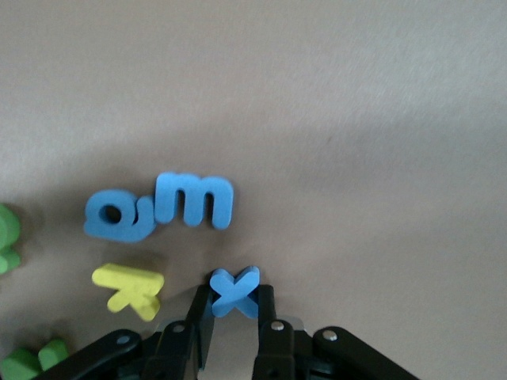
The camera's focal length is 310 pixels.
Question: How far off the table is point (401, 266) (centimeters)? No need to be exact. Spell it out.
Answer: Zero centimetres.

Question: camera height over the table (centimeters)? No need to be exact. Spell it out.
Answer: Fifteen centimetres.

